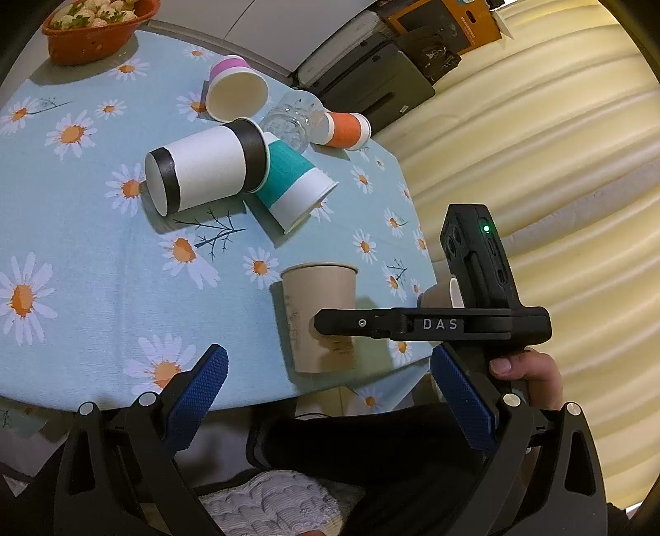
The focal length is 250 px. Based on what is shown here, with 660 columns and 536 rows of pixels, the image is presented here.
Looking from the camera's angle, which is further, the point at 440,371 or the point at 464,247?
the point at 464,247

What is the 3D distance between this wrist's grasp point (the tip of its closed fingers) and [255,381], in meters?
0.102

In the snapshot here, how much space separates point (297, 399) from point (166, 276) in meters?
0.583

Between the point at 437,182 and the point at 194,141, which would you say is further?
the point at 437,182

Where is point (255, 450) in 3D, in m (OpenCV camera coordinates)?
(-0.181, 0.417, 0.486)

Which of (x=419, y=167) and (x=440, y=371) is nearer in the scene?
(x=440, y=371)

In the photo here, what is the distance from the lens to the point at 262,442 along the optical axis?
19.11 inches

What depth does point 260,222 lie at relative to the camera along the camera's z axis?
250 mm

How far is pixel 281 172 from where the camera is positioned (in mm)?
216

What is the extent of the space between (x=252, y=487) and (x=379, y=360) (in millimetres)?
350

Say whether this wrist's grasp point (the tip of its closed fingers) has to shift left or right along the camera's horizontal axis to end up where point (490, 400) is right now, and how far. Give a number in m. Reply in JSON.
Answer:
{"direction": "right", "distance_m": 0.054}

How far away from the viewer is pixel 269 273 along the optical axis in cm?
24.0

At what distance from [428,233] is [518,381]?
1011mm

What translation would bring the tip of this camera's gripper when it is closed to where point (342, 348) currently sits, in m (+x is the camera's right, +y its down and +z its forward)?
(0.009, 0.023, 0.066)

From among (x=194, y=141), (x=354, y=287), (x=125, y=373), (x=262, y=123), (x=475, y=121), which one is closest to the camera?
(x=125, y=373)

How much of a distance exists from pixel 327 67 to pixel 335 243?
1.313 meters

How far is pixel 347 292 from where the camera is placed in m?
0.209

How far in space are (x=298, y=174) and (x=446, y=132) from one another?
112.7cm

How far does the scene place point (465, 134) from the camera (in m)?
0.920

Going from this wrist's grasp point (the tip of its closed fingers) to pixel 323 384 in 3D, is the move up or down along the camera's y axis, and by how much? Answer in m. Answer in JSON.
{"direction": "down", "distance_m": 0.074}

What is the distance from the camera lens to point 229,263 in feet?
0.696

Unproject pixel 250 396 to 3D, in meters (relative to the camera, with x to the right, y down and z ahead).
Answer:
(-0.065, 0.098, 0.184)

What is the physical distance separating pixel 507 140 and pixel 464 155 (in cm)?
22.8

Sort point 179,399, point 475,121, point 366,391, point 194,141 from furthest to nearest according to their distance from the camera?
point 475,121
point 366,391
point 194,141
point 179,399

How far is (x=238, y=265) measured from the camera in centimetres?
21.8

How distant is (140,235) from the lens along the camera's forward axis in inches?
6.21

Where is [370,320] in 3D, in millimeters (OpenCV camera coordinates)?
(26, 30, 167)
